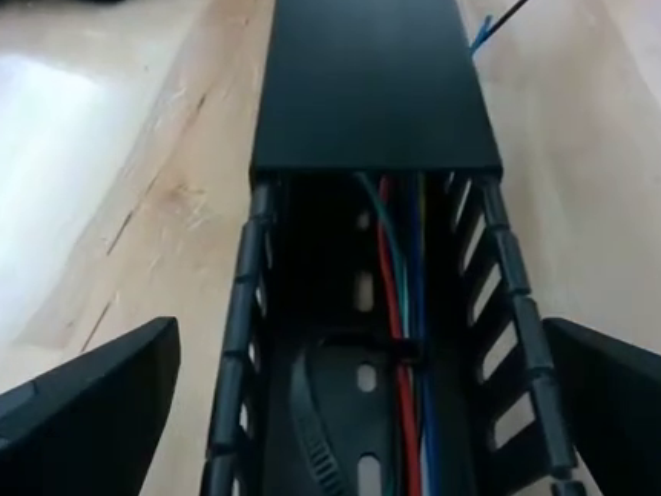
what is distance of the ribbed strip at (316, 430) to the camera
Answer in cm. 11.4 cm
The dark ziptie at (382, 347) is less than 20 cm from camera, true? yes
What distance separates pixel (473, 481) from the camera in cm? 10.7 cm
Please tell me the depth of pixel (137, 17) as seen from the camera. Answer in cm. 23.2 cm
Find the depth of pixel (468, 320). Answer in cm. 11.7 cm
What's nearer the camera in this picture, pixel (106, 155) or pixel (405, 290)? pixel (405, 290)
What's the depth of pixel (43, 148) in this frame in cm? 17.6 cm
